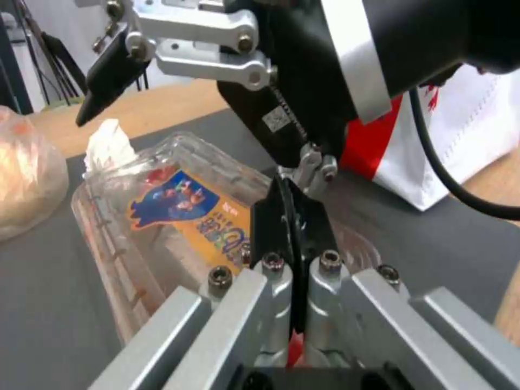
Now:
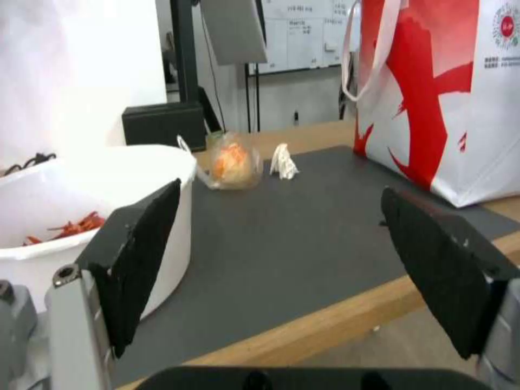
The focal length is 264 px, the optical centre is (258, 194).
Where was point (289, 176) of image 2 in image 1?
[125, 186]
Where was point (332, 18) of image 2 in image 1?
out of view
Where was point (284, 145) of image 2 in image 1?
[113, 125]
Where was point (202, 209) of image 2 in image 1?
out of view
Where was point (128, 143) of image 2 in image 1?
out of view
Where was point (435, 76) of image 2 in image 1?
out of view
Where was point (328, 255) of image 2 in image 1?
out of view
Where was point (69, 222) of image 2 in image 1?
out of view
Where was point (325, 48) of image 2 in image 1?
out of view
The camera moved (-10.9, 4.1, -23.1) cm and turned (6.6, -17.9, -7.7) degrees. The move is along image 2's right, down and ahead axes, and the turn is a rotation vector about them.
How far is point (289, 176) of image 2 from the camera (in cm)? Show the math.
Same point in image 1: (125, 186)
Lens distortion: small
Corrected for the turn = (125, 186) rotated by (-6.6, 17.9, 7.7) degrees = (217, 205)
Parallax in x = 217 - 289 = -72 px
Pixels from centre = 217 - 258 = -41 px
Depth = (focal length × move right - pixels from centre × move ahead) / parallax = (264 × (-10.9) - (-41) × (-23.1)) / (-72) = (-2877.6 - 947.1) / (-72) = -3824.7 / (-72) = 53.1 cm
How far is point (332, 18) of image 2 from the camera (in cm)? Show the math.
Same point in image 1: out of view, so can't triangulate
Estimated depth ≈ 333.1 cm
